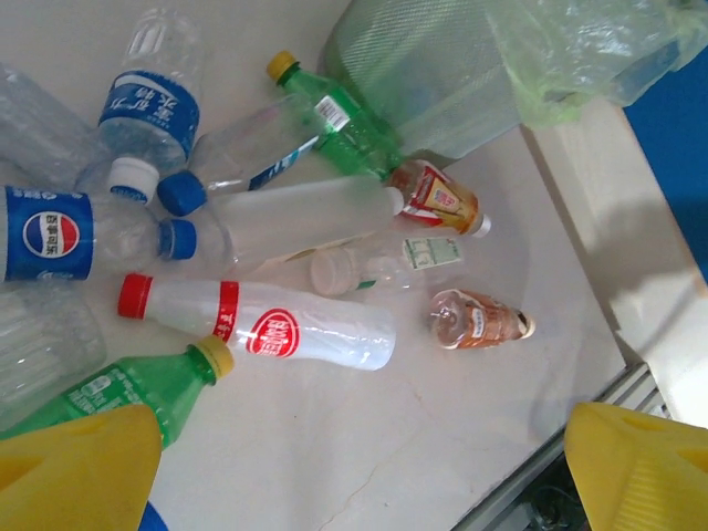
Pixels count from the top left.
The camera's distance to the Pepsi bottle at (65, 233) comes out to 24.9 centimetres.
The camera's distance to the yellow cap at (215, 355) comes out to 28.5 centimetres.
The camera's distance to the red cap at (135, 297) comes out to 28.7 centimetres.
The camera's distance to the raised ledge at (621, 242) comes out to 72.0 centimetres.
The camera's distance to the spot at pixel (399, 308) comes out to 45.0 centimetres.
